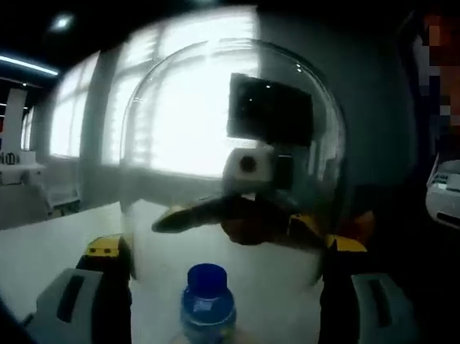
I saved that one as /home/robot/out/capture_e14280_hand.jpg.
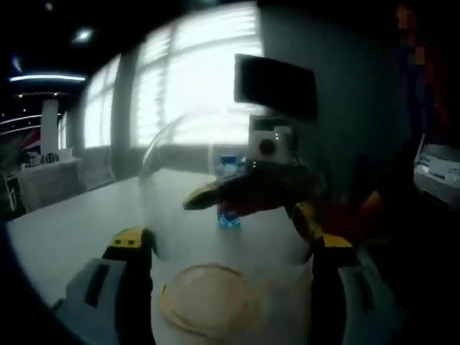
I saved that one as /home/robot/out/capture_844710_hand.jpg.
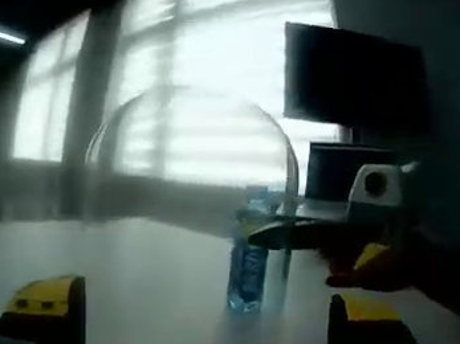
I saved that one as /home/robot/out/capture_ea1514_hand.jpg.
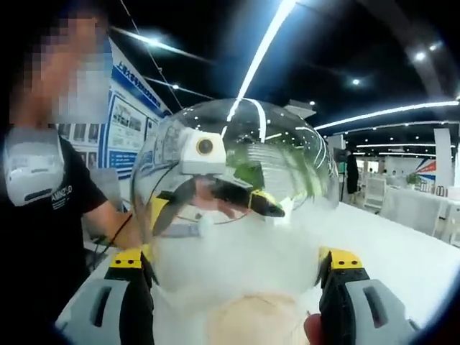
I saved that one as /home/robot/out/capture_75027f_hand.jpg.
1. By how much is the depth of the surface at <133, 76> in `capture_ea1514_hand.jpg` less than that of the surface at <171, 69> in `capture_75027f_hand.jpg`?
0.45 metres.
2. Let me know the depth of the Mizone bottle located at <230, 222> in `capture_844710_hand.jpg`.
Approximately 0.45 metres.
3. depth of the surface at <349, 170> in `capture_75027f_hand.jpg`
Approximately 3.18 metres.
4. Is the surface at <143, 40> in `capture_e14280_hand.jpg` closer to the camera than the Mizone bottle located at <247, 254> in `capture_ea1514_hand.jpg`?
No.
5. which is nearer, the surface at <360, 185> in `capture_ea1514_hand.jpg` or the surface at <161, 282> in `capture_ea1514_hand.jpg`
The surface at <360, 185> in `capture_ea1514_hand.jpg`.
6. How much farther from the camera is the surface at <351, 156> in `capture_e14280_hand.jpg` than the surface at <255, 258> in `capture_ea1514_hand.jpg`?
0.60 metres.
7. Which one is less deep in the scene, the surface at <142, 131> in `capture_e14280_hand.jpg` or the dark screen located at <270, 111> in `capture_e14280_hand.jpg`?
The dark screen located at <270, 111> in `capture_e14280_hand.jpg`.
